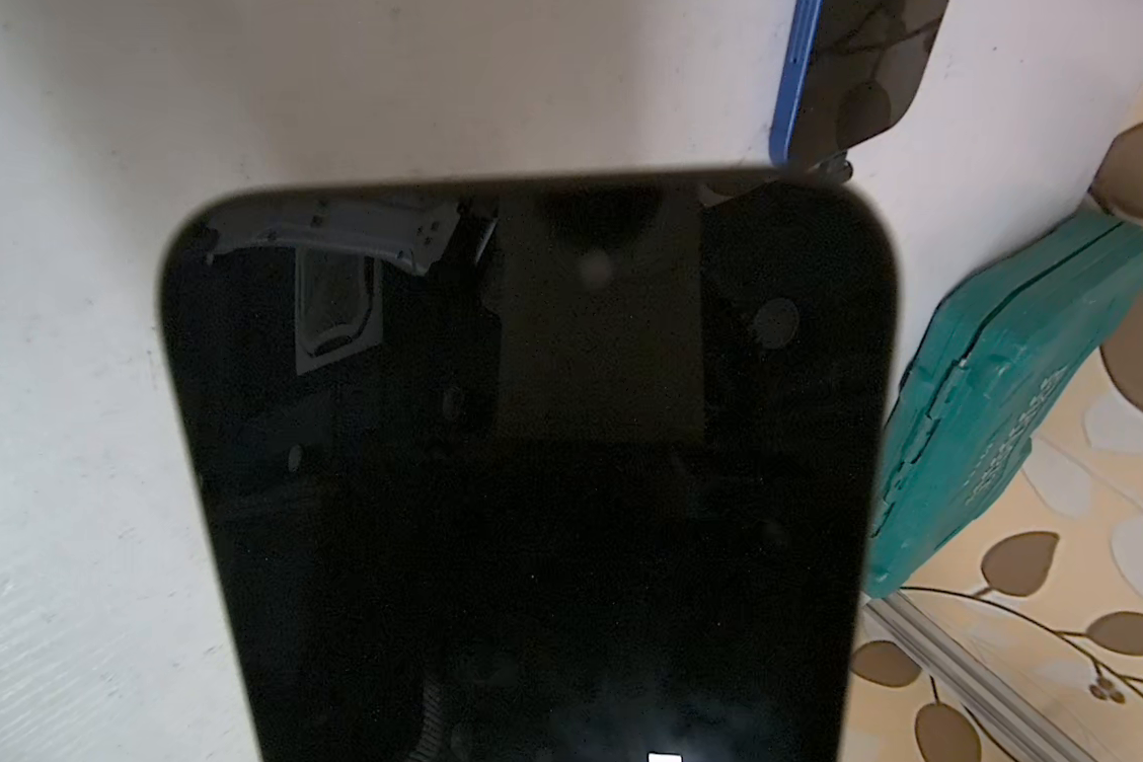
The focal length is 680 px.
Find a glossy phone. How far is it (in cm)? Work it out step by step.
Location: (534, 543)
Edge pixels: (230, 624), (855, 624)
Size in pixels = 855 - 230 = 625 px
Real size: about 7.2 cm
Distance from the camera = focal length * real size / size in pixels = 680 * 7.2 / 625 = 7.8 cm
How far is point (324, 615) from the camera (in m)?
0.079
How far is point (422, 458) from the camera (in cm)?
7.3
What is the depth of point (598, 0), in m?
0.157
